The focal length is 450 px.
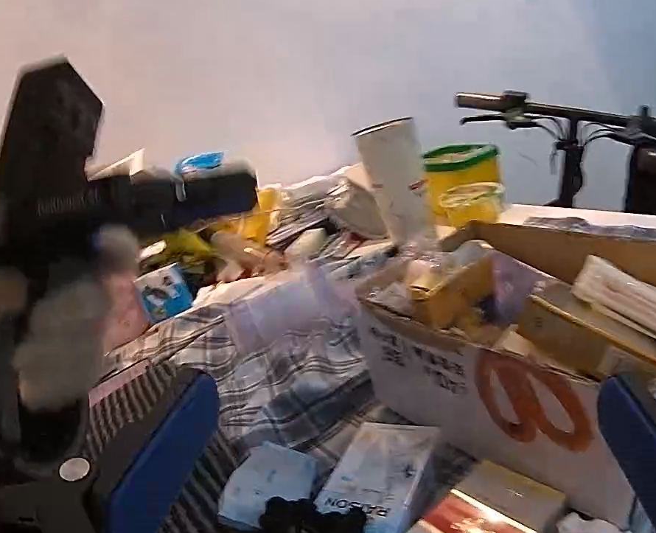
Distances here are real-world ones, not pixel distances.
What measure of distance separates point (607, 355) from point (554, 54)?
1473 mm

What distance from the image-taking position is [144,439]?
0.274 feet

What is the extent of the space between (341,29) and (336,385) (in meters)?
0.886

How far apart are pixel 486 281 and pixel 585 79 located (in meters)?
1.570

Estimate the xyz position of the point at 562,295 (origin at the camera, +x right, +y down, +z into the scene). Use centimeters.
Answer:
(12.9, 1.7, 22.8)

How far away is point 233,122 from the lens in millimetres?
897

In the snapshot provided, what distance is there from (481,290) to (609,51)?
1.801m

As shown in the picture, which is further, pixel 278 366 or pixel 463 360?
pixel 278 366

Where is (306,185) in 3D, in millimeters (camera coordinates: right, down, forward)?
(-37, -137, 766)

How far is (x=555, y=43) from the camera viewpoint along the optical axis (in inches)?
50.04

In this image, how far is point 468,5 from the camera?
1092mm

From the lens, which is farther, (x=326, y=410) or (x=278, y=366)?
(x=278, y=366)

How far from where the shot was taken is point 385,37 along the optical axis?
1.007 m

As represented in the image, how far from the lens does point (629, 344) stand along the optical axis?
0.594ft

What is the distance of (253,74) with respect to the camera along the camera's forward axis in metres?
0.893

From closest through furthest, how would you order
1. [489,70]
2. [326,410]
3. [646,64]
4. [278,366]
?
[326,410]
[278,366]
[489,70]
[646,64]

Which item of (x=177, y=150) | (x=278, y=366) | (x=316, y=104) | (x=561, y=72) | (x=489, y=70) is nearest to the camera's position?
(x=278, y=366)

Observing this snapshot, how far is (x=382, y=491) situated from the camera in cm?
23.0

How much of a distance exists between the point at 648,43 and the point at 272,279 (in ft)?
7.036

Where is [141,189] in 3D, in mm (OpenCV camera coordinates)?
(-89, -35, 200)

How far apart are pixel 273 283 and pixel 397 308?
1.134 ft

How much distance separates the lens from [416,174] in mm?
561

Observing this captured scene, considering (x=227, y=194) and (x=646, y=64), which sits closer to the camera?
(x=227, y=194)
